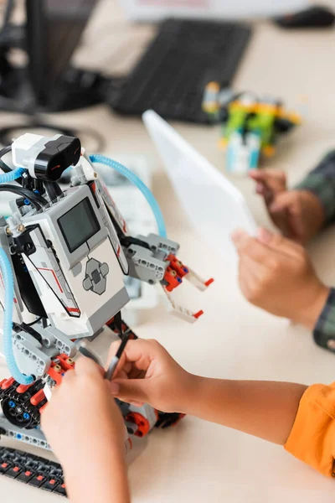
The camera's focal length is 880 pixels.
Now determine: the blue flexible tube at pixel 139,186 or the white tablet, which is farther from the camera?
Answer: The white tablet, I'd say.
How far into the scene is the black computer keyboard at pixel 182,68, counting from the camera? Answer in cm.
Answer: Looks like 172.9 cm.
In this picture, how far from the camera is the robot at pixel 247,125? Answer in cm.
Answer: Depth: 144.8 cm.
what depth is the spot at 196,405 at
Answer in cm.
Answer: 93.8 cm or so.
Figure out the depth difference between the spot at 204,72 and the closer spot at 91,236
Answer in cm.
Answer: My estimate is 80.1 cm.
Compute the depth of the spot at 38,256 in camera coordinates. Answer in cm.
Answer: 88.3 cm, roughly.
